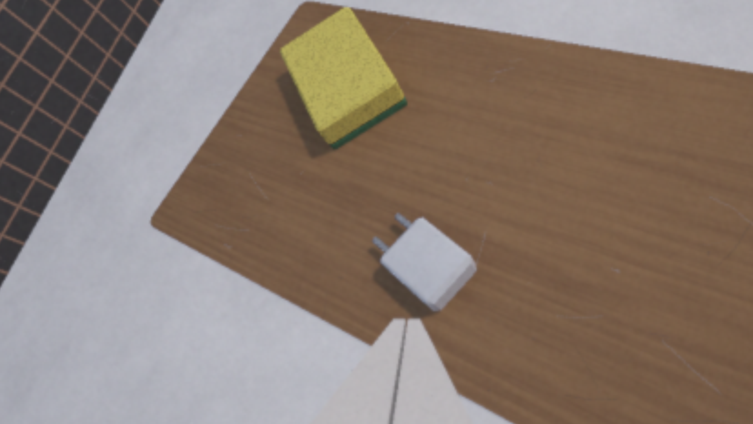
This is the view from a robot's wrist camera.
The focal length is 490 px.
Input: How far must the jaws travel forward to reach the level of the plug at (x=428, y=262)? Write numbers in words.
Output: ninety-two millimetres
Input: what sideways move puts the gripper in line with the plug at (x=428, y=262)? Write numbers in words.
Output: right: seven millimetres
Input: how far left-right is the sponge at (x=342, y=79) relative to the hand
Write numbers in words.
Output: left: fifty-one millimetres
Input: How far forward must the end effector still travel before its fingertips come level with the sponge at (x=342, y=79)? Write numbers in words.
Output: one hundred eighty-eight millimetres
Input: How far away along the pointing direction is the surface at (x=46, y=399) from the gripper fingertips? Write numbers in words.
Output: one hundred thirty-one millimetres
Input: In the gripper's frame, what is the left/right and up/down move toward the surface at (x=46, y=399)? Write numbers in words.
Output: left: two hundred fifty millimetres; down: one hundred fourteen millimetres
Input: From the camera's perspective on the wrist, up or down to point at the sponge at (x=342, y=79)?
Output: up
